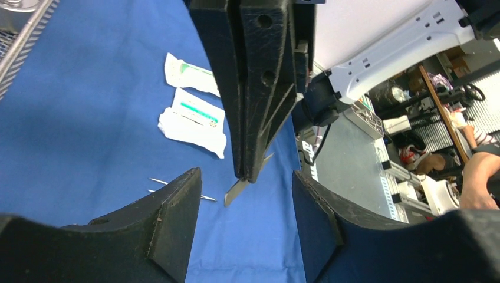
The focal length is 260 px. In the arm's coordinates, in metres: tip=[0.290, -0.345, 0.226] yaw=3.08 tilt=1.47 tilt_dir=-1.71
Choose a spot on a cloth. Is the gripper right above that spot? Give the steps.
Cloth: at (85, 147)
Spot straight below the gripper: (138, 236)
Gap right in the image ~ -0.081 m
Gap up in the image ~ 0.085 m
Image right, in the arm's axes = (cos(yaw), sin(yaw)) = (cos(3.08), sin(3.08)) = (-0.998, 0.062)
Image up, in the arm's axes = (-sin(yaw), cos(yaw)) = (-0.062, -0.998)
Move = gap right * image right + gap up * image up = -0.081 * (-0.998, 0.062) + 0.085 * (-0.062, -0.998) = (0.076, -0.090) m
New position = tip + move = (0.290, -0.345) + (0.076, -0.090) = (0.366, -0.435) m
Length of the move = sqrt(0.076**2 + (-0.090)**2) = 0.118 m
Lined up (within 0.02 m)? 0.118 >= 0.02, so no
